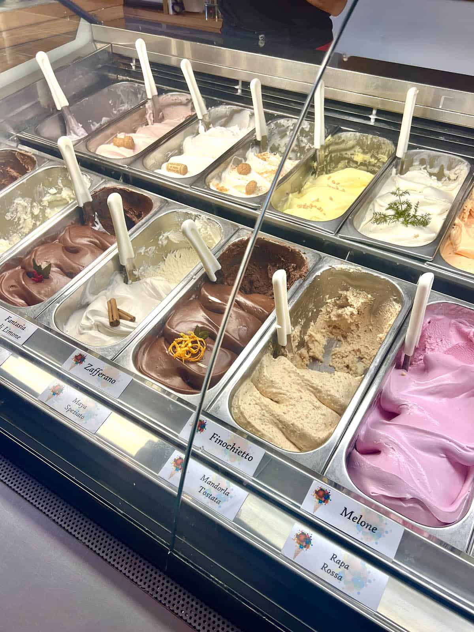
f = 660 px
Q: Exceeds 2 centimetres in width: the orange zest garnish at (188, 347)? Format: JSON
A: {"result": true}
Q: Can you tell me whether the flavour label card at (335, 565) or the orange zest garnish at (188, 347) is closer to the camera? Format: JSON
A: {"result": "flavour label card"}
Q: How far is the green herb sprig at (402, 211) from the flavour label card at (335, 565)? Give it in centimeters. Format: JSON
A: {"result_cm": 65}
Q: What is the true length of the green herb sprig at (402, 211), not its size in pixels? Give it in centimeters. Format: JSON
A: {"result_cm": 9}
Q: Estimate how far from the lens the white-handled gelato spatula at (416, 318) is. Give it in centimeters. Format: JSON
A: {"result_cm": 84}
